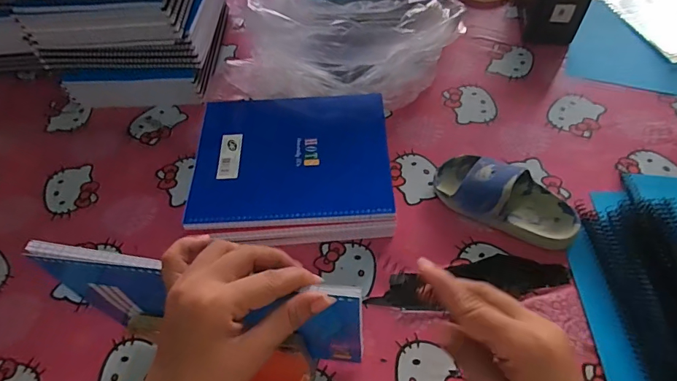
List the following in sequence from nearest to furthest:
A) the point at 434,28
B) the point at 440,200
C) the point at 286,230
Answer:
the point at 286,230, the point at 440,200, the point at 434,28

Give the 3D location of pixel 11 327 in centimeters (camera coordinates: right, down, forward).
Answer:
(-38.5, 16.1, 49.6)

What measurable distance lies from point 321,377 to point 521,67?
1.868 feet

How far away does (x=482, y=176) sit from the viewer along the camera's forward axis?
1.708ft

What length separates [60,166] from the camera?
62.4 centimetres

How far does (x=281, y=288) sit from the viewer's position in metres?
0.270

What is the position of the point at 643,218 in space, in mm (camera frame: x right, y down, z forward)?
(378, 35, 523)

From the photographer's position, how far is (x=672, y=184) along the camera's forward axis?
55.4cm

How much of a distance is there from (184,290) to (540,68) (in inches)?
26.25

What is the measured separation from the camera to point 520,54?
0.713 m

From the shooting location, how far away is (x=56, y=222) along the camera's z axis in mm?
576

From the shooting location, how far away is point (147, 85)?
0.685 meters

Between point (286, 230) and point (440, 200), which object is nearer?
point (286, 230)

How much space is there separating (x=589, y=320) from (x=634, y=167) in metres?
0.241

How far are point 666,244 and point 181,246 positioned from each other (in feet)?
1.770

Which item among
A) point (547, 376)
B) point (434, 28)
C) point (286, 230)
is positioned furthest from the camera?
point (434, 28)

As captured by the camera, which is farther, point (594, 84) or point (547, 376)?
point (594, 84)

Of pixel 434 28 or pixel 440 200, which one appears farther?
pixel 434 28

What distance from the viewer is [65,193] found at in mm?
600

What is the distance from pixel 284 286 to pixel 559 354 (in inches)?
6.41

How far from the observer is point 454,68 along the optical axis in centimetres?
69.9

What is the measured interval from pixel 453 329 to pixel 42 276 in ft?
1.687

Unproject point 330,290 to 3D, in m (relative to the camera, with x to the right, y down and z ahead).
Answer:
(-0.005, 0.068, 0.284)
